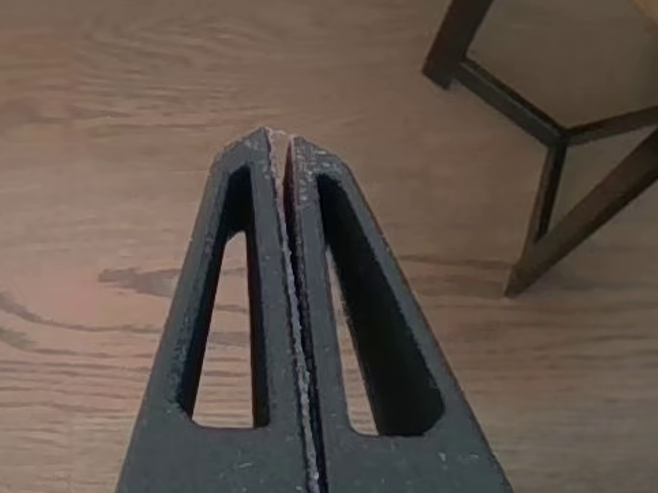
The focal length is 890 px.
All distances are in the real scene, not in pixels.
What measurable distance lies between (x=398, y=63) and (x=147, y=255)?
309 millimetres

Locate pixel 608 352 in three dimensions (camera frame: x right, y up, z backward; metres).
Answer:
(0.238, -0.090, -0.822)

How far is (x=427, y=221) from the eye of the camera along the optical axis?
83.9cm

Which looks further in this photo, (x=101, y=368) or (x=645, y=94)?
(x=645, y=94)

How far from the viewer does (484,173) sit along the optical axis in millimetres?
857

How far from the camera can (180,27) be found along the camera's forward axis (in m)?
0.87

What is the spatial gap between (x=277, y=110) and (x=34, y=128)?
9.25 inches

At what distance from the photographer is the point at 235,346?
31.73 inches

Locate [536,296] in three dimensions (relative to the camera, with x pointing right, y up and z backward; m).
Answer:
(0.180, -0.042, -0.830)

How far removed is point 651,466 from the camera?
79.9 cm

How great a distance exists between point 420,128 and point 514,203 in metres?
0.11

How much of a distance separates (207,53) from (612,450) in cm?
51.2

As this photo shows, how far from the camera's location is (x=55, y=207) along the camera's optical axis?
806 mm

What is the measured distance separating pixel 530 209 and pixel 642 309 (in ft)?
0.42

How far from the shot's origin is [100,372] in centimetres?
77.1

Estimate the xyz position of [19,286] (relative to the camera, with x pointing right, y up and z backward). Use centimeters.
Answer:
(-28.2, -3.6, -78.2)

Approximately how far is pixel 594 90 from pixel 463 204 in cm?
18.0

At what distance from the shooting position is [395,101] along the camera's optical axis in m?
0.87

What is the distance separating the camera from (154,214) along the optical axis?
2.672 feet
